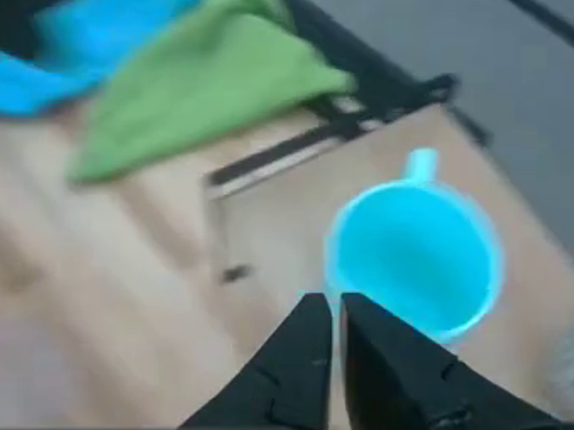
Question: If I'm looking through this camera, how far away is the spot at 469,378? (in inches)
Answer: I'd estimate 3 in.

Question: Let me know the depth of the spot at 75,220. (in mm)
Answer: It's roughly 541 mm from the lens.

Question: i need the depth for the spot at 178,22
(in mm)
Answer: That's 625 mm.

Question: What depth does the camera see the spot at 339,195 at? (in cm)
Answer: 40 cm from the camera.

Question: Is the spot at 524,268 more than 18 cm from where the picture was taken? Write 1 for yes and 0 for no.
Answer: 1

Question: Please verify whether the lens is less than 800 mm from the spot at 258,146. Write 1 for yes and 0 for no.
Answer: 1

